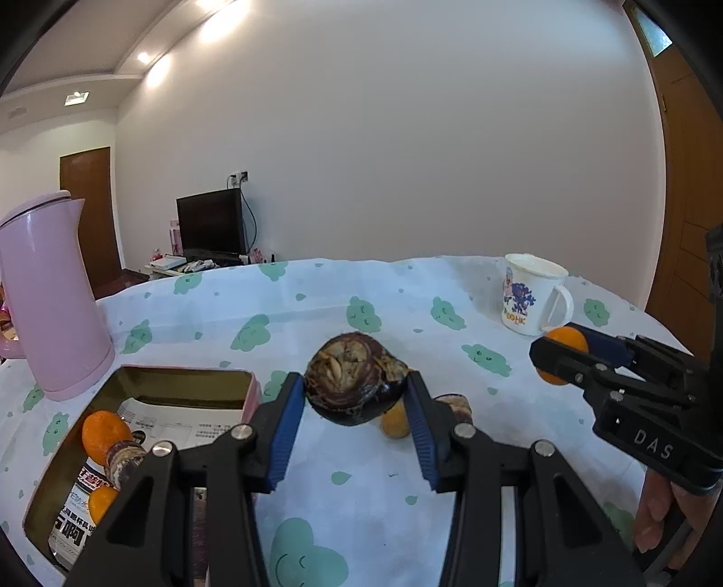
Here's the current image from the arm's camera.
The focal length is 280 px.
How wide does the hand have to open to take the chestnut at <352, 378>?
Approximately 3.8 cm.

So how far away from us is the chestnut at <352, 378> in this picture?
About 10.6 cm.

Which of these is closer to the viewer: the small yellow fruit at <395, 425> or the small orange fruit at <565, 335>?
The small orange fruit.

